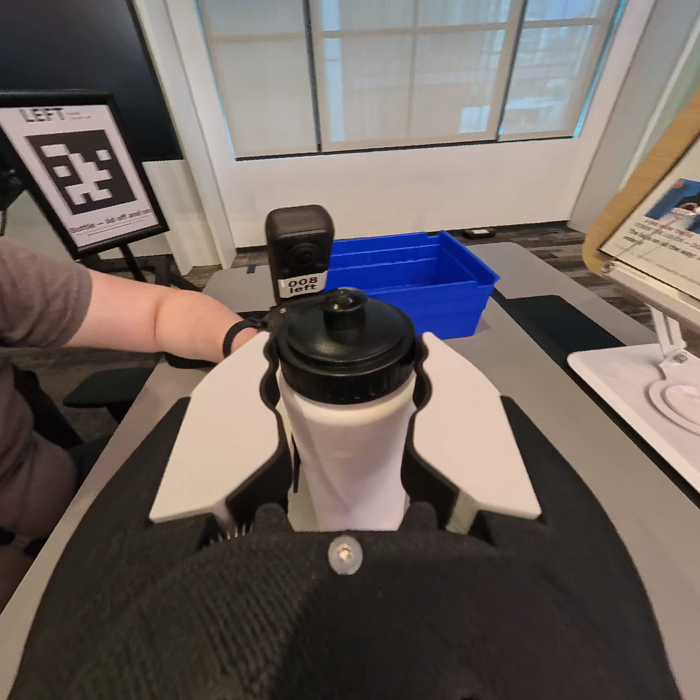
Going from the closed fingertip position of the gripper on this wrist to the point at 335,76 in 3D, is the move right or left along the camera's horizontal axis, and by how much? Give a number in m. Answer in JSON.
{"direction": "left", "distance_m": 0.110}

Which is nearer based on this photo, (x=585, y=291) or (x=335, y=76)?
(x=585, y=291)

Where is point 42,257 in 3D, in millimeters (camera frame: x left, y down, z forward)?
(361, -108, 345)

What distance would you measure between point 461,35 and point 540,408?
3.052 metres

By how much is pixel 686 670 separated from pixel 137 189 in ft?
3.777

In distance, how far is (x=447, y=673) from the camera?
0.039 meters

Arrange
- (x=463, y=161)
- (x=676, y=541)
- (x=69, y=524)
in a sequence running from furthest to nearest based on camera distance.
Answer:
1. (x=463, y=161)
2. (x=69, y=524)
3. (x=676, y=541)

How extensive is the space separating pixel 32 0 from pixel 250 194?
1.718 metres

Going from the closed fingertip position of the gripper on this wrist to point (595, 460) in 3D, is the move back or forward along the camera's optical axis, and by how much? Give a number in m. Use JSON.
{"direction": "forward", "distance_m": 0.149}

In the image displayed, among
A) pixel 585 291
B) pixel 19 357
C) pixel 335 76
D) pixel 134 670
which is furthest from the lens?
pixel 335 76

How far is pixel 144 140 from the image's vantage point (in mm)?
1114

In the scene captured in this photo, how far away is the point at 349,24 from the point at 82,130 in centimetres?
236.0

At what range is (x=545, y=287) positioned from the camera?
1.860 ft

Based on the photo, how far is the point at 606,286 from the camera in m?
2.013

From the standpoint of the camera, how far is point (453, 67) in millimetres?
2264

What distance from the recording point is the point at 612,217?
1.108 ft

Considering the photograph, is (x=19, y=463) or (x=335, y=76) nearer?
(x=19, y=463)

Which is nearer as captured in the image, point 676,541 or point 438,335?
point 676,541

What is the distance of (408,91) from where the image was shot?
2321 millimetres

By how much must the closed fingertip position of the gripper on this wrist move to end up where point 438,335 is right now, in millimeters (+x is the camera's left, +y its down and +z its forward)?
(-139, -16, 308)

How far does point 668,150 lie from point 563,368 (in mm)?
250

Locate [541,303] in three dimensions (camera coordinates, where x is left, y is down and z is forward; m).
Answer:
(-0.343, -0.084, 0.526)

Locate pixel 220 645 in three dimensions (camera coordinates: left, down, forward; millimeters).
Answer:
(18, 41, 41)

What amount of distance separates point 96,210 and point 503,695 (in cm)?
101.1

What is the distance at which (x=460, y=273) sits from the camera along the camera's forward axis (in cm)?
49.3

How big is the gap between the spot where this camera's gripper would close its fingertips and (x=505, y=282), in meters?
0.566

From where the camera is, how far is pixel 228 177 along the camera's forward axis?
8.117 ft
